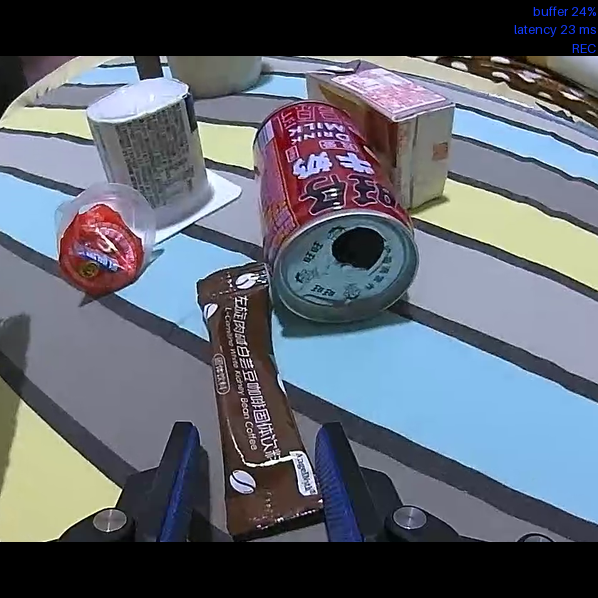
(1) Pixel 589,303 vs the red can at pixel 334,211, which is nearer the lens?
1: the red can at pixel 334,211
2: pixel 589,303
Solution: 1: the red can at pixel 334,211
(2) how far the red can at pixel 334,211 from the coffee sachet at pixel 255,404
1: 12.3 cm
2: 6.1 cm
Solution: 2: 6.1 cm
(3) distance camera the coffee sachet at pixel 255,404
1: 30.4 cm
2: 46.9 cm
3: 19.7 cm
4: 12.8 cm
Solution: 4: 12.8 cm
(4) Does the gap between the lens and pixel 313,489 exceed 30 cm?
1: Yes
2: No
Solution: 2: No
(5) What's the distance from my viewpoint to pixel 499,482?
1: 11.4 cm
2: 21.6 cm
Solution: 1: 11.4 cm
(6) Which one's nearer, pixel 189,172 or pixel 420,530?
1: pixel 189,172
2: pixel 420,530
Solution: 2: pixel 420,530
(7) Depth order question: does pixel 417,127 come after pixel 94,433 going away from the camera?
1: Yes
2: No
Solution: 1: Yes
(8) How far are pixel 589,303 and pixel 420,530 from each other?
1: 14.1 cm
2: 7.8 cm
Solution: 1: 14.1 cm
